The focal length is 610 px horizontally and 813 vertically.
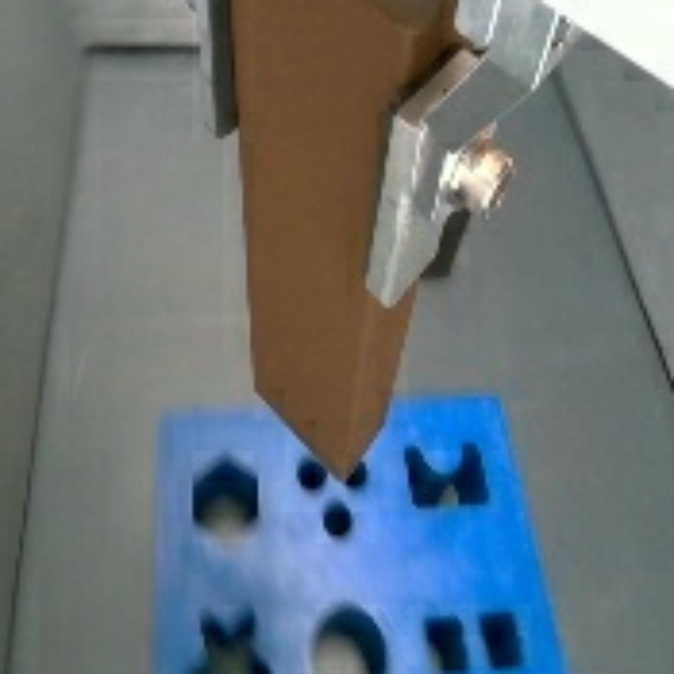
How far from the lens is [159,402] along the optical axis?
0.437 metres

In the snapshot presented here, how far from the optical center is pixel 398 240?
0.128m

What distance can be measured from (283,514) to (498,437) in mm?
150

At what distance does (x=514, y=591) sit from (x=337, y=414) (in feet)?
0.723

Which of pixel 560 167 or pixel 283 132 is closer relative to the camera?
pixel 283 132

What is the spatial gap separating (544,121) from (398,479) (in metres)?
0.381

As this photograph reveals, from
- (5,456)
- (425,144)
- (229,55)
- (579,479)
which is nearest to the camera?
(425,144)

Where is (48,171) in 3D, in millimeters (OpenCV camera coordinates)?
(-243, -104, 480)

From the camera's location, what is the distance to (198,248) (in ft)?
1.641

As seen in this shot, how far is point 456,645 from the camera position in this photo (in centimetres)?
36.8

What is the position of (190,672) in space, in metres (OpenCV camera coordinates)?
(-0.079, 0.135, 0.323)

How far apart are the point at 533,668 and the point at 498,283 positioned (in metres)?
0.252

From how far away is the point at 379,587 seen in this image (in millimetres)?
358

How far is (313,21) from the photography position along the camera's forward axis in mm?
122

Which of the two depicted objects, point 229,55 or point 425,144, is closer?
point 425,144

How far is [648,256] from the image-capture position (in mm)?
552

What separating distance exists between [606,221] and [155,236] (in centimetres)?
41.5

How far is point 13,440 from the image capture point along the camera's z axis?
38.6 centimetres

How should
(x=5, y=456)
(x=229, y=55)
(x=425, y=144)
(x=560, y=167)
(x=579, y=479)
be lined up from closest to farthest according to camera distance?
(x=425, y=144), (x=229, y=55), (x=5, y=456), (x=579, y=479), (x=560, y=167)

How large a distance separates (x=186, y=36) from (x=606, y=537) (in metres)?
0.498

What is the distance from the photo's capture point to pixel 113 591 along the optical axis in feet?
1.242

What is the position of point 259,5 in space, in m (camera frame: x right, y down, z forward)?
(-0.016, -0.053, 0.125)

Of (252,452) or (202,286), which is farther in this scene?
(202,286)
